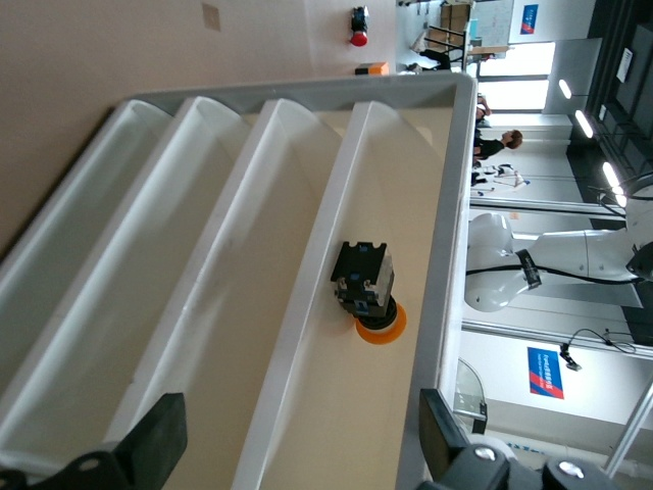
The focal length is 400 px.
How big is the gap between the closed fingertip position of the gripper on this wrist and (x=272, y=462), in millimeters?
34

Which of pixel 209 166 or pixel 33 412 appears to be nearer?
pixel 33 412

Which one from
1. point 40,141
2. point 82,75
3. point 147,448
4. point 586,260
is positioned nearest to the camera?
point 147,448

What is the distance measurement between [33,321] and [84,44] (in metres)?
0.210

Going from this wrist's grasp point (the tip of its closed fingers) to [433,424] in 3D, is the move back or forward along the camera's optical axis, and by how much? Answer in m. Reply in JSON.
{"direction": "back", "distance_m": 0.036}

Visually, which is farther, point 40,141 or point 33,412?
point 40,141

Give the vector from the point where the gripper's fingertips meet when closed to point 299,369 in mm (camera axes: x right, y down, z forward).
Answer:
(-4, -5, 26)

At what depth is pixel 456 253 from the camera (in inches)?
7.17

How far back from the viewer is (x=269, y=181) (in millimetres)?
274

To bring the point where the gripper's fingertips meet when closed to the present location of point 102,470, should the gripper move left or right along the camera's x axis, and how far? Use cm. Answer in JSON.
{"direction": "left", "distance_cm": 4.8}

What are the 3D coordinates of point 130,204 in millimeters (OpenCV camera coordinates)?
(-129, -29, 254)

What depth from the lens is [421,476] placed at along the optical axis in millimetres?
141

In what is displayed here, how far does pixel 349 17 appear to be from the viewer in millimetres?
874

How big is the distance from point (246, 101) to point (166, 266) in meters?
0.134

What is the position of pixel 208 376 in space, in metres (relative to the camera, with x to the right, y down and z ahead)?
(-0.069, 0.073, 0.226)

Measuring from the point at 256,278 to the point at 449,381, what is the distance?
0.142m

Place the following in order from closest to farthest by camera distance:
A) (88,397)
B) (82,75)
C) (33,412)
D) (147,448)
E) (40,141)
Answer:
(147,448) → (33,412) → (88,397) → (40,141) → (82,75)

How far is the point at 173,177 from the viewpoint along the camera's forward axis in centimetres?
28.6

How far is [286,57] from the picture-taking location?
613 millimetres

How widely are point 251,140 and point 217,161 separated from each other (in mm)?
76

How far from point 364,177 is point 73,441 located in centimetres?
22.9

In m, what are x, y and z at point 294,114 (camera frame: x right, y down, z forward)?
(-0.025, -0.095, 0.278)

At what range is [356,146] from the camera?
0.241m

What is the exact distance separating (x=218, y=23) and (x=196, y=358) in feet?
1.297

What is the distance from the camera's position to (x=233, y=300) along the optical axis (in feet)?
0.805

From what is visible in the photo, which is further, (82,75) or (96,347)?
(82,75)

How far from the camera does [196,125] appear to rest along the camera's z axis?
30.1 centimetres
